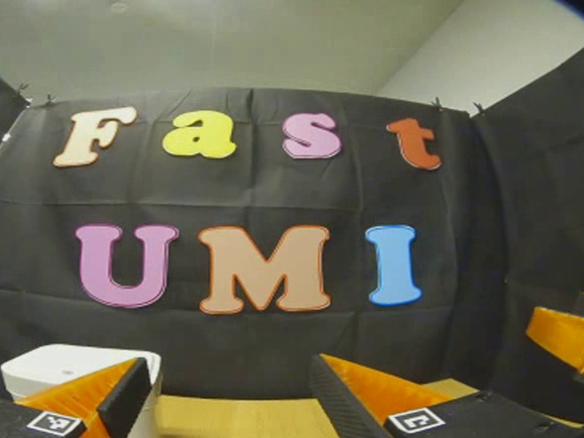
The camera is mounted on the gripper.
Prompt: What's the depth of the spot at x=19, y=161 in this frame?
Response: about 744 mm

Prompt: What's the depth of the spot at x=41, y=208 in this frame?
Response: about 727 mm

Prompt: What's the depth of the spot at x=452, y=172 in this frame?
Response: about 932 mm

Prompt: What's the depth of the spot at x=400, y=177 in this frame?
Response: about 916 mm

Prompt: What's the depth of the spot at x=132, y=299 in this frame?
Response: about 730 mm

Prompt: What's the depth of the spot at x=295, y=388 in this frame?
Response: about 753 mm

